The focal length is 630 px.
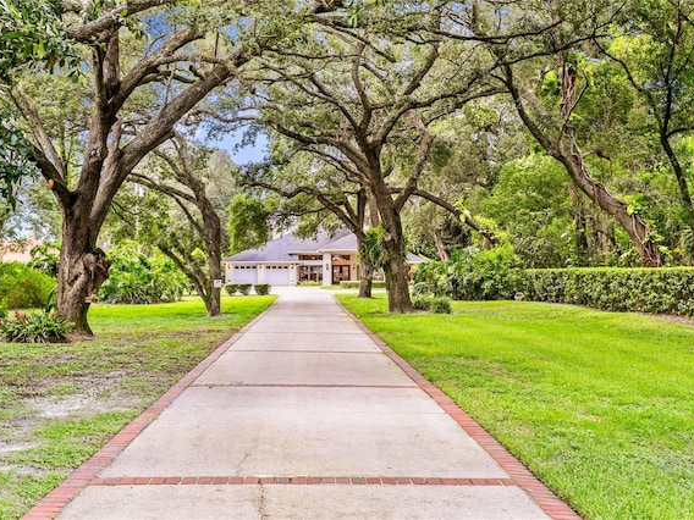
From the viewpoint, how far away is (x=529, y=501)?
3.97m

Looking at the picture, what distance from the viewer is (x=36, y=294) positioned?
22.1m

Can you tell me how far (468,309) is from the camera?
851 inches

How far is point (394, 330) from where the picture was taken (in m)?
14.7

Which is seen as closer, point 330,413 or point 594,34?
point 330,413

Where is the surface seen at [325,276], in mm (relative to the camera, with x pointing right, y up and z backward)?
(-1863, -1433, -54413)

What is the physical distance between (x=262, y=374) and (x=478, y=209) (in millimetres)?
26266

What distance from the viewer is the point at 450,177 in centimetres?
3023

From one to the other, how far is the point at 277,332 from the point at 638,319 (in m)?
8.84

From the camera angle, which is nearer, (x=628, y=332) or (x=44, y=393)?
(x=44, y=393)

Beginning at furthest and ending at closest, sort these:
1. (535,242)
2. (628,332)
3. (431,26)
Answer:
(535,242) > (628,332) > (431,26)

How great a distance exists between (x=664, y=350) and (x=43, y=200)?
1120 inches

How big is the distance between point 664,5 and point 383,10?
25.5 feet

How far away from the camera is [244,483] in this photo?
13.7 ft

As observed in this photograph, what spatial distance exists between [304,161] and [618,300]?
41.5 feet

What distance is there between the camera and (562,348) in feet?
37.6

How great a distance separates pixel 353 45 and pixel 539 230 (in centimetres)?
1634

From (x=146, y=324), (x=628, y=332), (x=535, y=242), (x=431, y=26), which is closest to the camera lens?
(x=431, y=26)

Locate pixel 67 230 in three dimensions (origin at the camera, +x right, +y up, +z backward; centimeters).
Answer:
(-556, 60, -1238)

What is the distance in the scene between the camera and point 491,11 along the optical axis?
14.4m

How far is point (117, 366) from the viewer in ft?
30.5

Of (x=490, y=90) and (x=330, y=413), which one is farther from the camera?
(x=490, y=90)

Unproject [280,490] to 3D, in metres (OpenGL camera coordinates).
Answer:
(-0.43, -1.49, -4.06)
